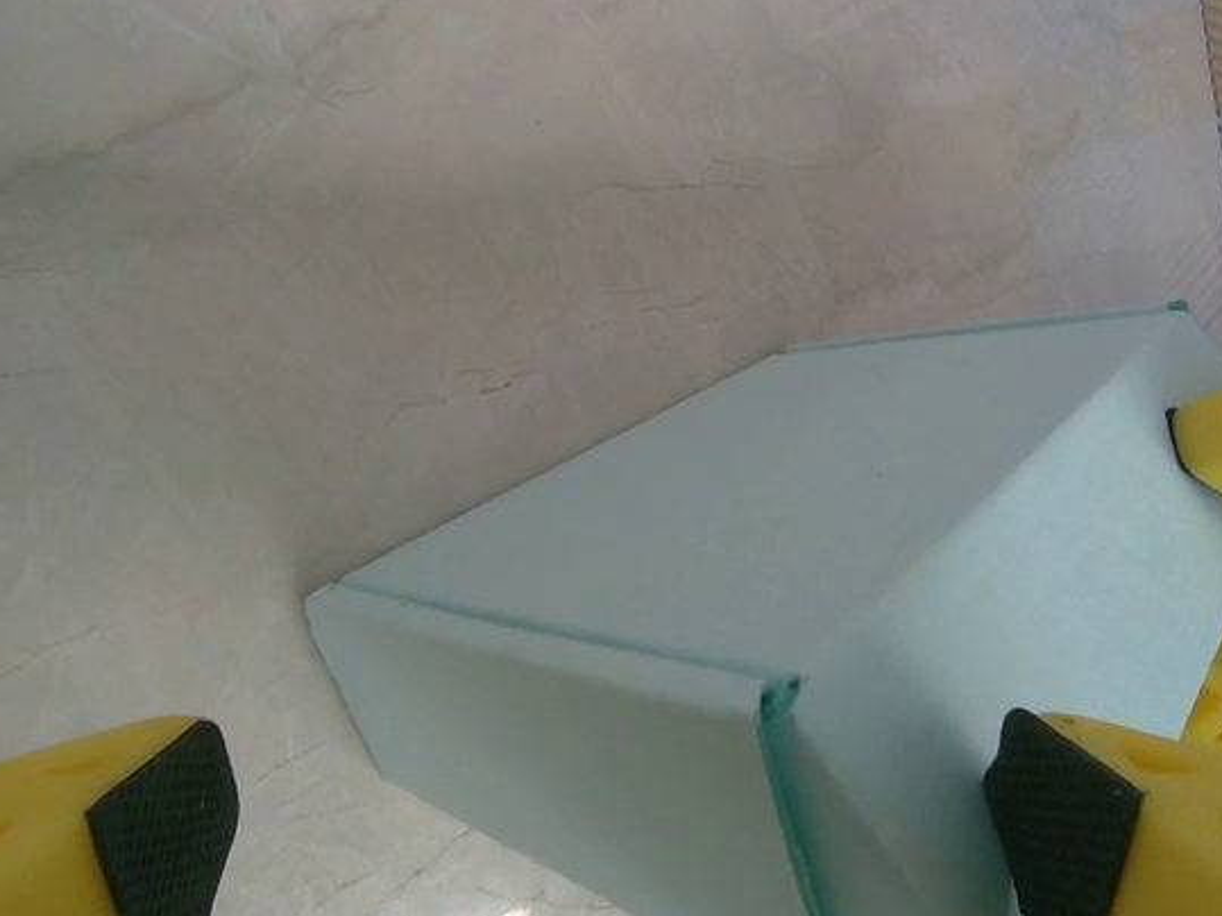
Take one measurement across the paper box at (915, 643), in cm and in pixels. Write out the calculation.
Physical size: about 13.5 cm
Edge pixels: (512, 845), (1214, 494)
Size in the image = sqrt((1214 - 512)^2 + (845 - 494)^2) = 785 px
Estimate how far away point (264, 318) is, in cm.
16.2
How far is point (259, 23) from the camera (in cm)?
16.7
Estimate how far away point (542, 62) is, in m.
0.21
